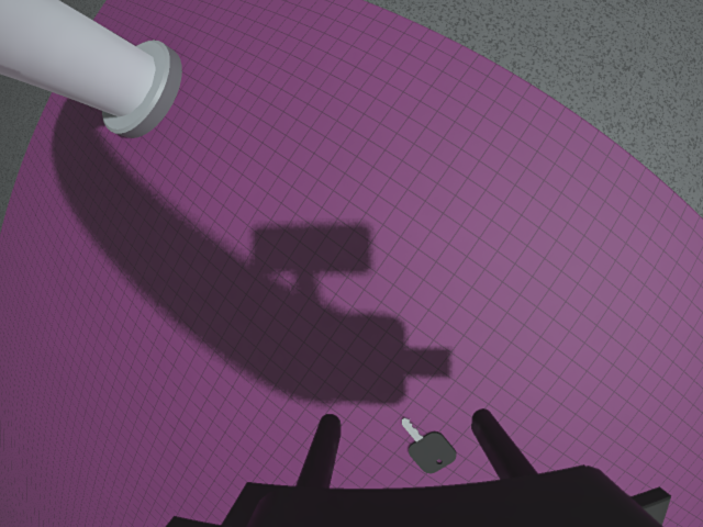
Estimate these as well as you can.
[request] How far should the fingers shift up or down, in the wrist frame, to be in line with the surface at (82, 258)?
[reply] 0.069 m up
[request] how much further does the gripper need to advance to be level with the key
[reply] Roughly 0.088 m
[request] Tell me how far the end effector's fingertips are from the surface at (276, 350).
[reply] Roughly 0.138 m
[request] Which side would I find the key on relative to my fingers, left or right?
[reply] Right
